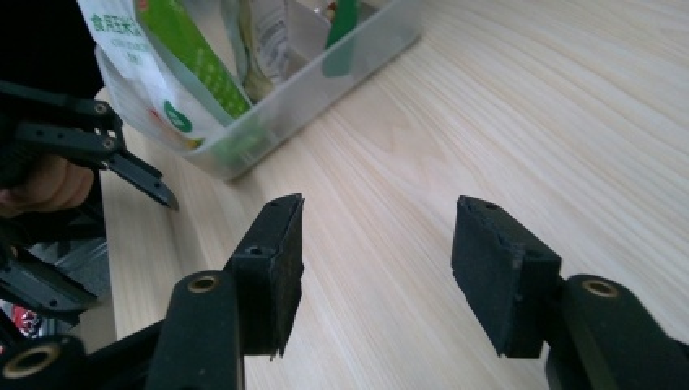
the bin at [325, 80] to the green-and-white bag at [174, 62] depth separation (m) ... 0.058
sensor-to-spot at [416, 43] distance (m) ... 0.300
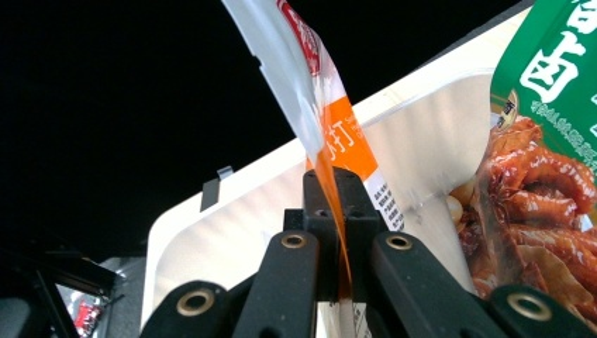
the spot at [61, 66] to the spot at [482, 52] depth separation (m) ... 0.364
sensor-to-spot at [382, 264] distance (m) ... 0.065
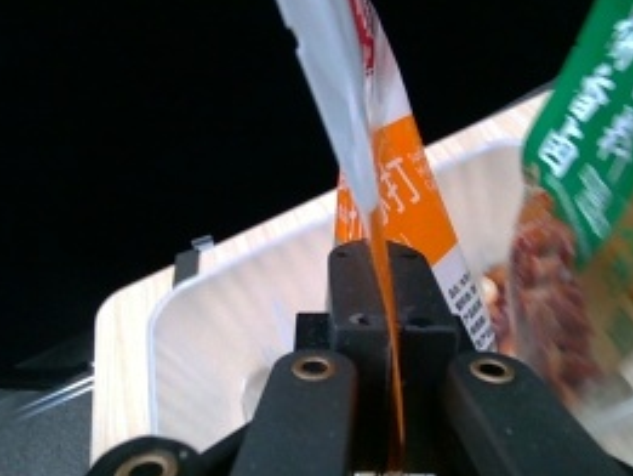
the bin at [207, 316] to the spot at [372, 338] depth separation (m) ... 0.235
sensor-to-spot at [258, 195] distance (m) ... 1.041
